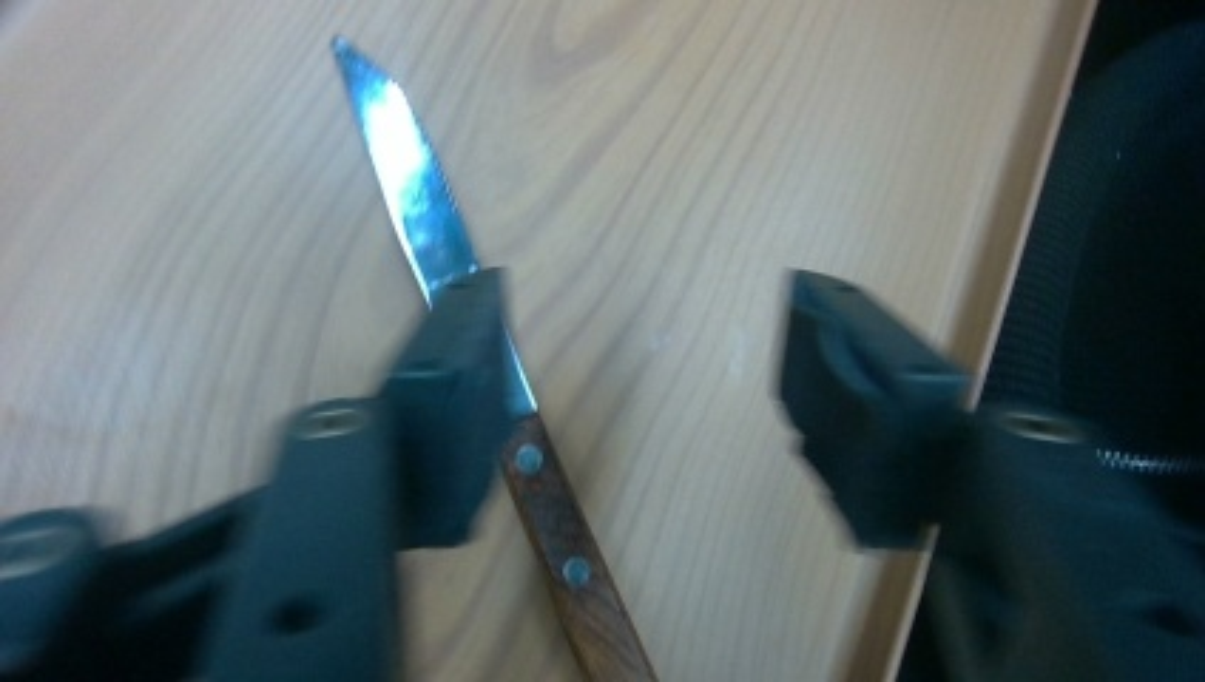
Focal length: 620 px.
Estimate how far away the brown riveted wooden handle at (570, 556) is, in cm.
14.9
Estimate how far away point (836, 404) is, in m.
0.08
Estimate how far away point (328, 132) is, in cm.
15.6
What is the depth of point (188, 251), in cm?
14.5
